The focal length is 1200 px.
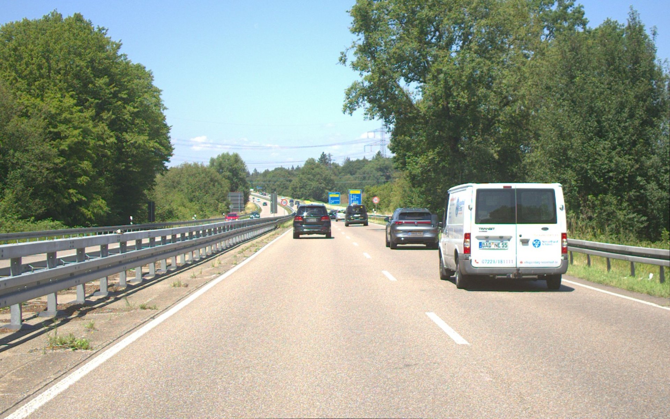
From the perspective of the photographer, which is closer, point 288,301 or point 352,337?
point 352,337

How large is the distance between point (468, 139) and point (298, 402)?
6981cm

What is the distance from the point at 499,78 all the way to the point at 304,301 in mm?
54034

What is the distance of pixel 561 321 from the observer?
657 inches

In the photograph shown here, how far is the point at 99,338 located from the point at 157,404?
16.2 ft

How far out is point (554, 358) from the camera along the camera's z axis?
12443 mm

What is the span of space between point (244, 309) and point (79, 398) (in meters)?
8.97

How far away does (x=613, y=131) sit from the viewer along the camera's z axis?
1749 inches

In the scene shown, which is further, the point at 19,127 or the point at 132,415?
the point at 19,127

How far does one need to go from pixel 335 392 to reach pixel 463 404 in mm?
1171

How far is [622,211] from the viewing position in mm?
42455

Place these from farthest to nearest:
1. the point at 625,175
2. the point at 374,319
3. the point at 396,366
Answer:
the point at 625,175
the point at 374,319
the point at 396,366

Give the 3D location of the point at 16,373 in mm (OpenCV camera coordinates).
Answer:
(-2958, 1565, 11175)

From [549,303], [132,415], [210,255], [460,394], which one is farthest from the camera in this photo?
[210,255]

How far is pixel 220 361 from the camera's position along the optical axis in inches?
475

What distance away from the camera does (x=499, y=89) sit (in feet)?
240

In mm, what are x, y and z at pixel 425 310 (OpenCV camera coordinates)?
(1442, 1622, 18539)

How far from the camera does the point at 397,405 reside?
9364mm

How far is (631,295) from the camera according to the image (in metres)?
22.2

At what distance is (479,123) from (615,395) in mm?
65891

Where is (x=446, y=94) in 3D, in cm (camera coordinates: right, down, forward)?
(678, -659, 7133)

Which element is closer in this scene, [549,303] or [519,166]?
[549,303]

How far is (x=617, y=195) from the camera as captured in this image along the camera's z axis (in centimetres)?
4433
